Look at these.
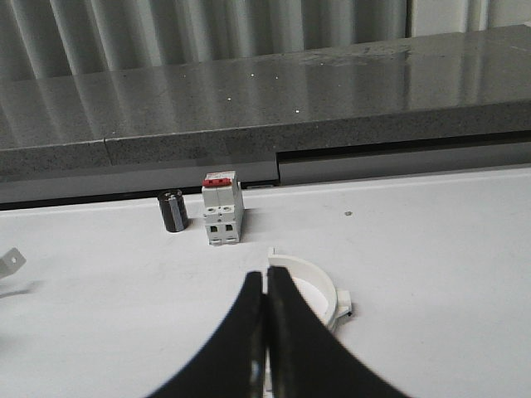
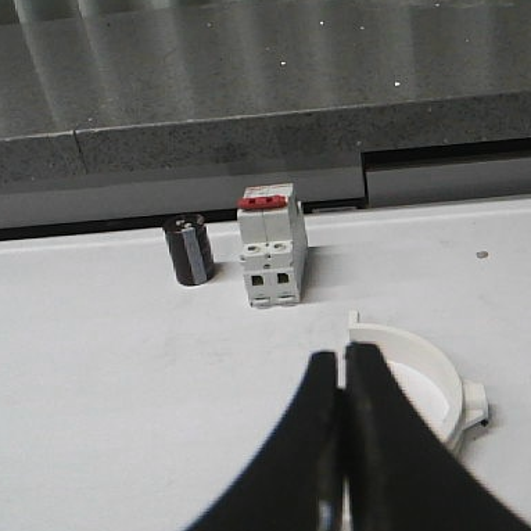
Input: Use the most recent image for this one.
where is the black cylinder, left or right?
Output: left
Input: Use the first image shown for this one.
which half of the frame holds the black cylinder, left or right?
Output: left
